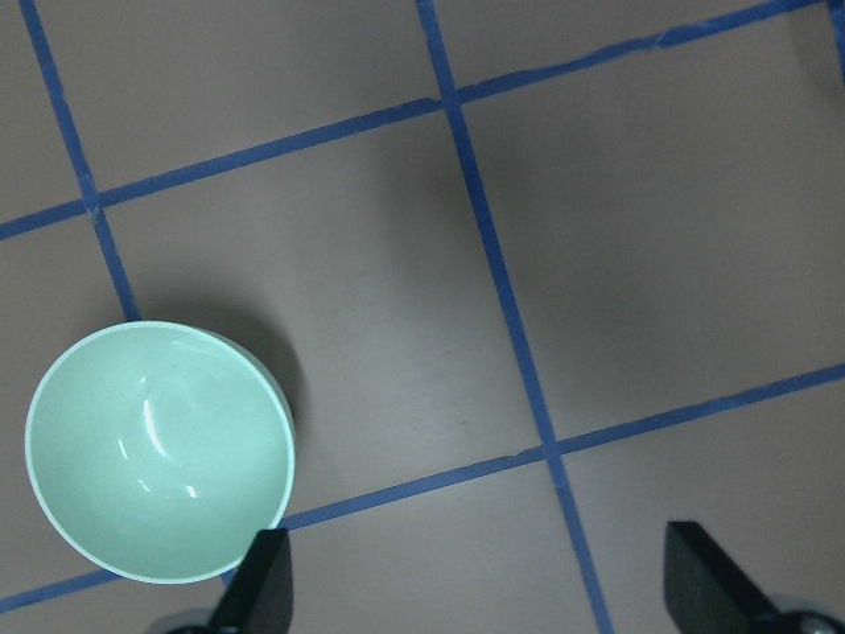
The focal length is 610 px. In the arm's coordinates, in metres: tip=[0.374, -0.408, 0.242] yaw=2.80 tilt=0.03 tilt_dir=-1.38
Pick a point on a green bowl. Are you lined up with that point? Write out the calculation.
Green bowl: at (160, 432)
Going straight down, the gripper lands at: (454, 376)
Error right in the picture ≈ -0.188 m
Error up in the picture ≈ -0.030 m
Picture right, in the arm's axes = (cos(yaw), sin(yaw)) = (cos(2.80), sin(2.80)) = (-0.942, 0.335)
Picture up, in the arm's axes = (-sin(yaw), cos(yaw)) = (-0.335, -0.942)
Move = error right · picture right + error up · picture up = -0.188 · (-0.942, 0.335) + (-0.030) · (-0.335, -0.942) = (0.187, -0.035) m
Target = tip + move = (0.374, -0.408) + (0.187, -0.035) = (0.561, -0.443) m
Length of the move = √(0.187² + (-0.035)²) = 0.190 m
Lined up (within 0.02 m)? 0.190 ≥ 0.02, so no
